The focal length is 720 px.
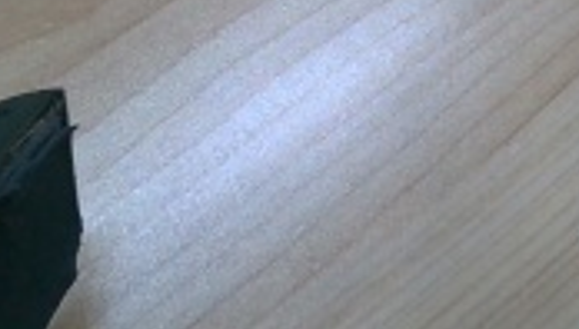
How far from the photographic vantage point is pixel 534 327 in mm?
132

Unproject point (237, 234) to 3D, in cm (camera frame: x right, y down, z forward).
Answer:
(-0.9, 1.2, 12.9)

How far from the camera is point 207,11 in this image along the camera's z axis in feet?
0.476

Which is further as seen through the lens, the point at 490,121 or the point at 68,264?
the point at 490,121

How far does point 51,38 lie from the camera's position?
13.6cm

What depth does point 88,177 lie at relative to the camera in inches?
5.02

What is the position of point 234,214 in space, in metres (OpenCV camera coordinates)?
(-0.010, 0.009, 0.130)

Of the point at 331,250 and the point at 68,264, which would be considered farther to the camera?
the point at 331,250

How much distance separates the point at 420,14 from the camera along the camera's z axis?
0.155 metres

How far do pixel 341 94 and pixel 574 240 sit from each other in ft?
0.176

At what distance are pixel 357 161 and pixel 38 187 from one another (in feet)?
0.221

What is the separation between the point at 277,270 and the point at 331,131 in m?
0.030

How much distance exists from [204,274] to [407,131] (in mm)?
49

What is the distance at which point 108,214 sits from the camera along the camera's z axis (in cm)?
12.6

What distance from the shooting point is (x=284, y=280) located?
0.127 m

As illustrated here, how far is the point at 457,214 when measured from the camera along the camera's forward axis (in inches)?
5.45

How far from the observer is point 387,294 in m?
0.130

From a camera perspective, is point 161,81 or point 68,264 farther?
point 161,81

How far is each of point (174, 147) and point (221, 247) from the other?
2.1 centimetres

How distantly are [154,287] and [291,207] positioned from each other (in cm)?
2.8

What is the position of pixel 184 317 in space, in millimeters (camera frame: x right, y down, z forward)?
(-18, 26, 121)
